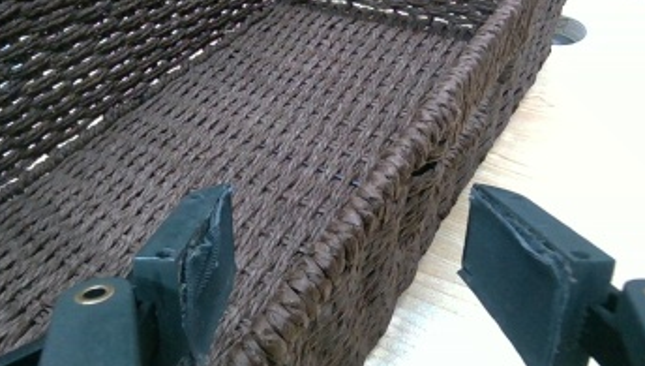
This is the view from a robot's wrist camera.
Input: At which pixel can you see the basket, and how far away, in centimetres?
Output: x=12, y=102, 23.9 cm
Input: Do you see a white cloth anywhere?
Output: No.
